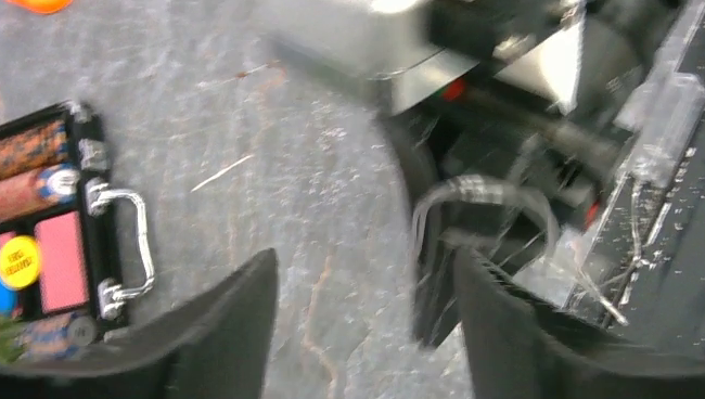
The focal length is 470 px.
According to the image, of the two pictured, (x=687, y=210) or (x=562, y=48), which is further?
(x=687, y=210)

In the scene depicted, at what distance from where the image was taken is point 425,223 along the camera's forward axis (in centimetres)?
17.3

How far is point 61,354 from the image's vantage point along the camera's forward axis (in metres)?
0.430

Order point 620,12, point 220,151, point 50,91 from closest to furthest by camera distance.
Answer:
point 620,12
point 220,151
point 50,91

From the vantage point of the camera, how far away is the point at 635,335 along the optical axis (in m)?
0.318

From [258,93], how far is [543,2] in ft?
1.206

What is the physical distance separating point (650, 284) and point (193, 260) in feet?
1.236

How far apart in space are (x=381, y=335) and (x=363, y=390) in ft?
0.155

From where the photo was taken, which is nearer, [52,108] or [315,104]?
[315,104]

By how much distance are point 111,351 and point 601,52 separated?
15.0 centimetres

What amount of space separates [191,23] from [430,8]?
1.446 ft

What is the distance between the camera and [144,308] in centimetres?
45.5

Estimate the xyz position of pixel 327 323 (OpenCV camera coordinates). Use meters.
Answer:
(-0.021, 0.104, 0.395)

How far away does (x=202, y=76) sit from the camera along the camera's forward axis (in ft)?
1.498

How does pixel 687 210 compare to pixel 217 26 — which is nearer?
pixel 687 210

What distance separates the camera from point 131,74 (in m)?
0.484

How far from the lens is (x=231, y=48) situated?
17.64 inches

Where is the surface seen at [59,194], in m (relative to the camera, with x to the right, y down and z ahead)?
(-0.280, -0.005, 0.458)

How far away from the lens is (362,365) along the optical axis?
0.382m

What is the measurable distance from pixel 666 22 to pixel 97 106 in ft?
1.662

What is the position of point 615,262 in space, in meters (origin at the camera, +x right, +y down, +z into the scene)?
(0.190, 0.046, 0.329)

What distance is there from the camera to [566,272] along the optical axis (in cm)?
33.9

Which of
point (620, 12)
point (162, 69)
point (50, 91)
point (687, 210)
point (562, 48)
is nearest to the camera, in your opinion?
point (562, 48)
